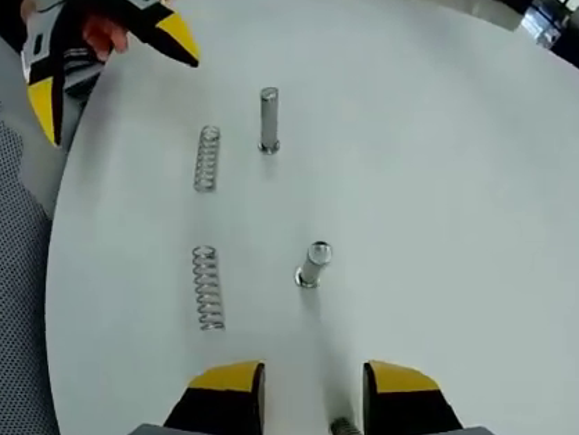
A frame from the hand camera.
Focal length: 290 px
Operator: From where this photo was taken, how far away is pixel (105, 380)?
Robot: 5.9 in.
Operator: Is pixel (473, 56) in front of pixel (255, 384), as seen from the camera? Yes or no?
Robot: No.
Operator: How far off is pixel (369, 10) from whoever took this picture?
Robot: 13.8 in.
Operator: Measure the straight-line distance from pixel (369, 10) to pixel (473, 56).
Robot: 6.7 in.
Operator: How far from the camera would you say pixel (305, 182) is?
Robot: 8.5 in.
